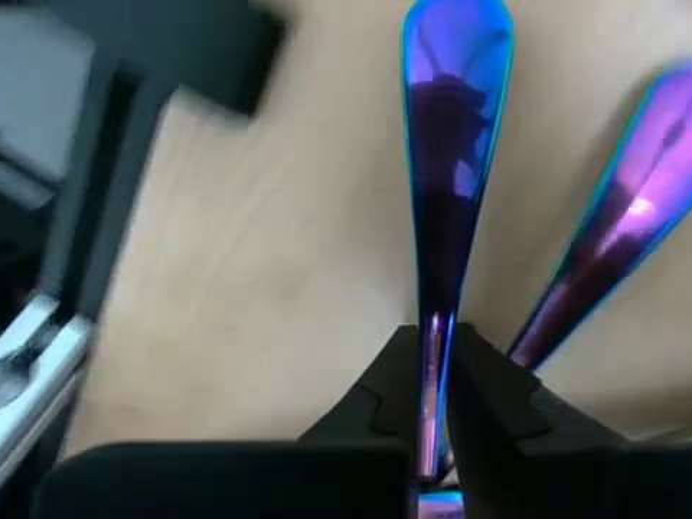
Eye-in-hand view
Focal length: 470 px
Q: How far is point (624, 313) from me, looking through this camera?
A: around 95 millimetres
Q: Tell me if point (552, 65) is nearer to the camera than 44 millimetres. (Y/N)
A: N
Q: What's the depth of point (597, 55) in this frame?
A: around 80 millimetres
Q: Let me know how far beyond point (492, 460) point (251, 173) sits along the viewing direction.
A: around 42 millimetres
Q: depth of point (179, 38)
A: around 95 millimetres
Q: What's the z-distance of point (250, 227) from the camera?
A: around 114 millimetres
